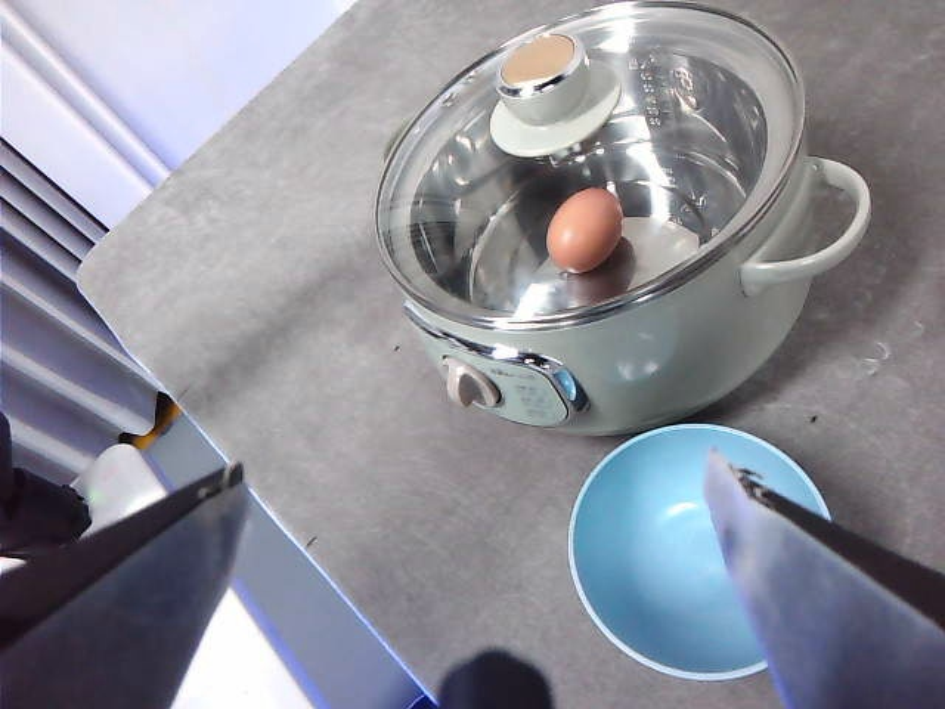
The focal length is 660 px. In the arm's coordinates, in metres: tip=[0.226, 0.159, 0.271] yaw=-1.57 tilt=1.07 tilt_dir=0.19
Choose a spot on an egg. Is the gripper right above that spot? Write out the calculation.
Egg: pixel (583, 228)
Spot straight below the gripper: below the picture
Error right in the picture ≈ 0.010 m
Error up in the picture ≈ 0.247 m
Picture right, in the arm's axes = (cos(yaw), sin(yaw)) = (cos(-1.57), sin(-1.57)) = (0.001, -1.000)
Picture up, in the arm's axes = (-sin(yaw), cos(yaw)) = (1.000, 0.001)
Move = error right × picture right + error up × picture up = 0.010 × (0.001, -1.000) + 0.247 × (1.000, 0.001) = (0.247, -0.010) m
New position = tip + move = (0.226, 0.159) + (0.247, -0.010) = (0.473, 0.149) m
Distance to move = √(0.247² + (-0.010)²) = 0.247 m
Lined up (within 0.02 m)? 0.247 ≥ 0.02, so no
